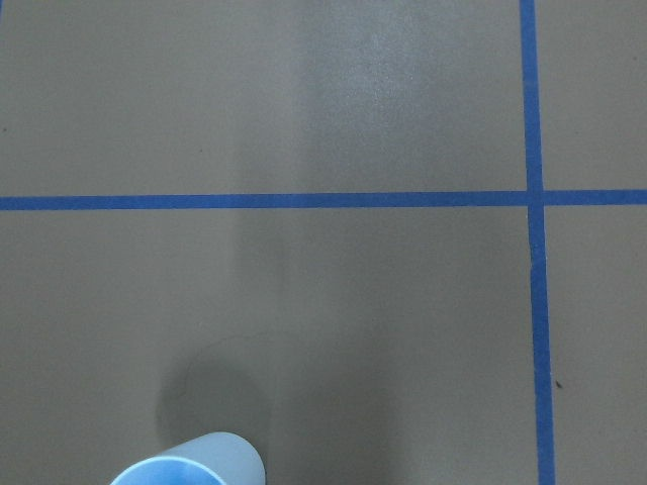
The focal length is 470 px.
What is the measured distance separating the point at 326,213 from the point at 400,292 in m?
0.073

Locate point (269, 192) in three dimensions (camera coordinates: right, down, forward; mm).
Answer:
(-38, -34, 323)

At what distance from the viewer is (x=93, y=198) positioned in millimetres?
335

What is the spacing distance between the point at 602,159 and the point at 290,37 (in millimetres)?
227

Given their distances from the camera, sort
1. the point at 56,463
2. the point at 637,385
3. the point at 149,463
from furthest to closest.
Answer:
1. the point at 56,463
2. the point at 637,385
3. the point at 149,463

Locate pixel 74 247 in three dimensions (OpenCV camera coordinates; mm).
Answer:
(-178, 4, 332)

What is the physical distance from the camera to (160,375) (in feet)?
1.031

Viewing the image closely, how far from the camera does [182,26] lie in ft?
1.133

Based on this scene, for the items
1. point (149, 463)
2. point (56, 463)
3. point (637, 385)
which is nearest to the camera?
point (149, 463)

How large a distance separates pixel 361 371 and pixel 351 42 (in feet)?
0.744

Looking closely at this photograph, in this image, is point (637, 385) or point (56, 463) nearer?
point (637, 385)

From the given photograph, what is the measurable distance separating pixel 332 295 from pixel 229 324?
0.072 m

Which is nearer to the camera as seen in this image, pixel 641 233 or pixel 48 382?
pixel 641 233

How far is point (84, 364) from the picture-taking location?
12.61 inches

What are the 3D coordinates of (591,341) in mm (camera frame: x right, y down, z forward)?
(167, 63, 290)

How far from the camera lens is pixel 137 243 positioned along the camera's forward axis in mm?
327

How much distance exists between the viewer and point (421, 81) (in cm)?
32.2

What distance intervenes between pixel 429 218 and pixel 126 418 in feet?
0.796

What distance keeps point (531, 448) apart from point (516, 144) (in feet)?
0.633

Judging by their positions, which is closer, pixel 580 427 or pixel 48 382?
pixel 580 427

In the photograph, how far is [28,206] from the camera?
0.339 meters

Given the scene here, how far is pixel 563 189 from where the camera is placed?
0.303m

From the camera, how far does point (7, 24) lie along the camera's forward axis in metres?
0.361
